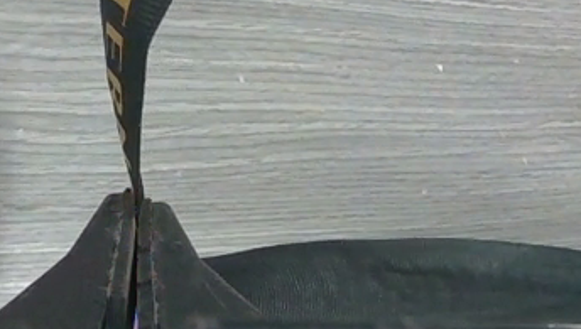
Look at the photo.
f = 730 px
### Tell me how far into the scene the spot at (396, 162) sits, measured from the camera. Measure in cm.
31.1

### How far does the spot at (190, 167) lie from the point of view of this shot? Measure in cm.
25.9

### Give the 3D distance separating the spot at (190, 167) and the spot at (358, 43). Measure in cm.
8.9

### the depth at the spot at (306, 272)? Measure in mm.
285

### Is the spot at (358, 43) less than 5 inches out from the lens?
No.

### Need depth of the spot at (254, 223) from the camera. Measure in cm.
27.4

